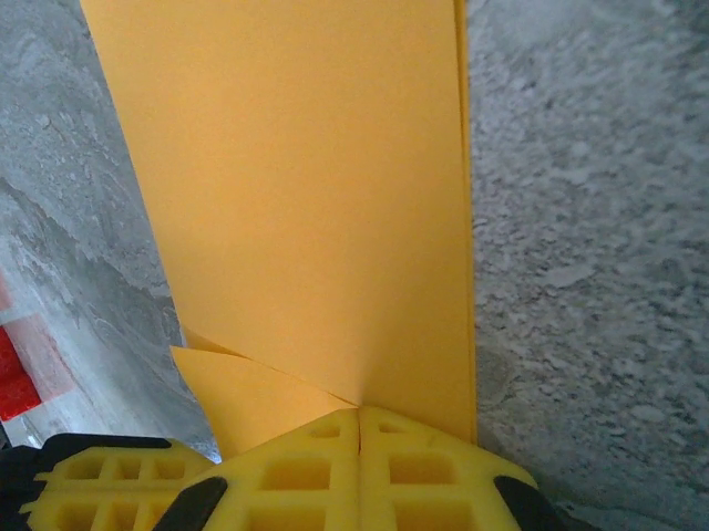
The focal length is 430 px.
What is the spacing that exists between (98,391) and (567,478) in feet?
0.857

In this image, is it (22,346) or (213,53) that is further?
(22,346)

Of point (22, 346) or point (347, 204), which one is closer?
point (347, 204)

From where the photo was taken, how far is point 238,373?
12.7 centimetres

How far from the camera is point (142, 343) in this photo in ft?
0.564

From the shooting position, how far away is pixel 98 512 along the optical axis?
12.3 cm

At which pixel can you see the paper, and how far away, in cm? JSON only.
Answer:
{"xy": [310, 199], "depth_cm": 8.3}

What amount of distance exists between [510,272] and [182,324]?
113mm

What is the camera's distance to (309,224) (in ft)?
0.279

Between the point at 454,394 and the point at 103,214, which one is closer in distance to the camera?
the point at 454,394

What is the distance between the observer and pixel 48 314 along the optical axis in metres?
0.269

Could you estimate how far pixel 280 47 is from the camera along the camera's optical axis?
0.074 metres

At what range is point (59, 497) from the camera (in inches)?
4.92

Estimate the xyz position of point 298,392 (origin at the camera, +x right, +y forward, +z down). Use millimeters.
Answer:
(-14, 109, 32)

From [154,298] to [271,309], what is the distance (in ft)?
0.217

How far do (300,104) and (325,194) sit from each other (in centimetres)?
1.6

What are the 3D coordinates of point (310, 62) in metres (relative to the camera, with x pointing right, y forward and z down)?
(-0.007, 0.071, -0.034)

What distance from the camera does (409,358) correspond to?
0.260 ft
